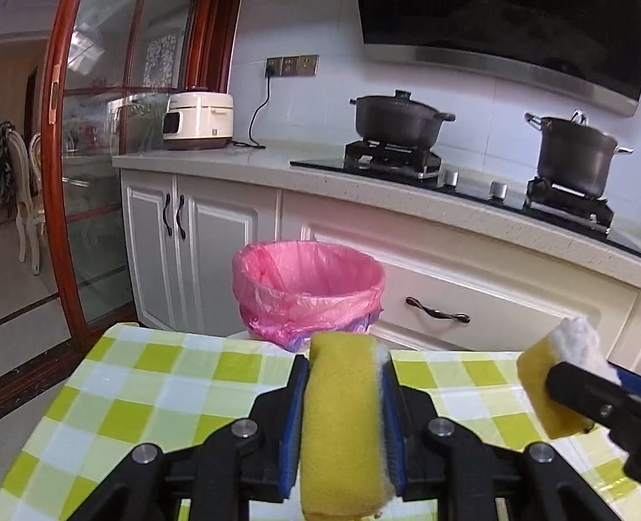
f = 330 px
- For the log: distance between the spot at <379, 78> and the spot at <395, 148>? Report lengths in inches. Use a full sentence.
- The estimated distance from the spot at <395, 148> to the spot at <379, 78> is 18.5 in.
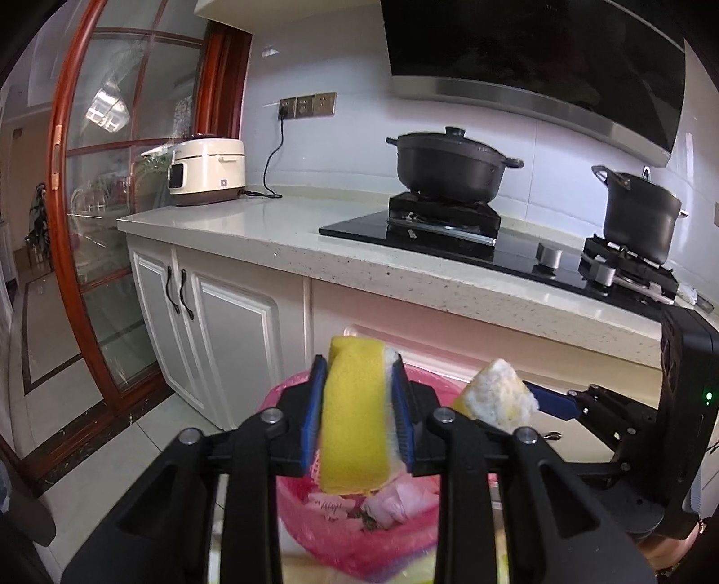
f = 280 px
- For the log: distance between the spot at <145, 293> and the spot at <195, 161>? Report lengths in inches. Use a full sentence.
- The estimated distance from the spot at <195, 161> to the spot at <145, 293> is 17.7 in.
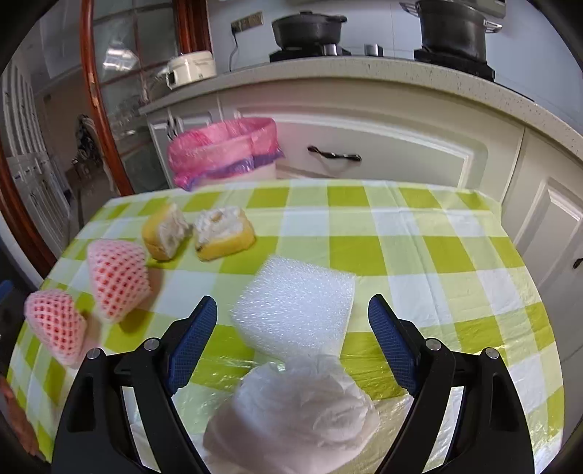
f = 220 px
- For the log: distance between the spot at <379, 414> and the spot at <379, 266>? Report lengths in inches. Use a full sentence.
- The estimated distance from the spot at <379, 266> to the spot at <379, 414> is 5.4 in.
